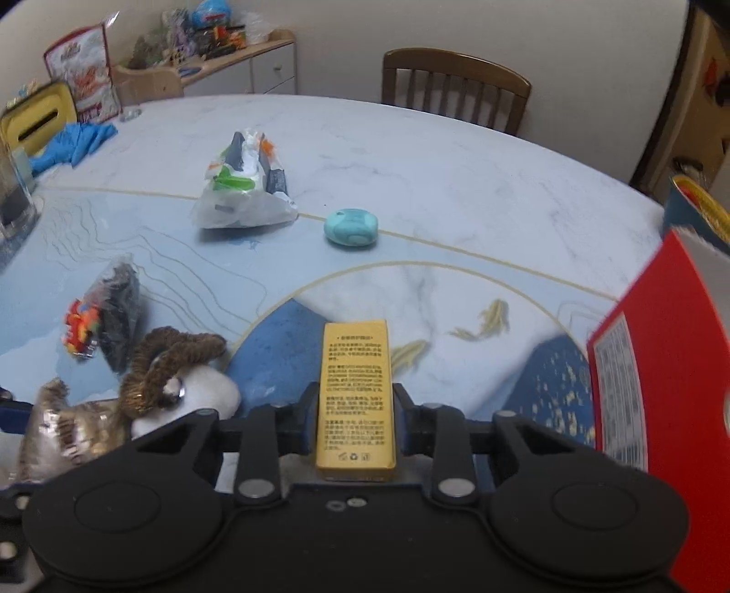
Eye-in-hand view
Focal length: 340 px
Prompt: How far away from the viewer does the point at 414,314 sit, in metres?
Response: 0.21 m.

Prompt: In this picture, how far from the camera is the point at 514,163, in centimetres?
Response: 36 cm.

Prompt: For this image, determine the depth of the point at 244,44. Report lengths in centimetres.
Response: 75 cm.

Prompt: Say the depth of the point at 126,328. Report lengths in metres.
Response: 0.17 m.

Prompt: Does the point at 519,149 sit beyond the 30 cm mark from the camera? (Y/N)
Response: Y.

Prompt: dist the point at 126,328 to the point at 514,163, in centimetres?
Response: 43 cm.

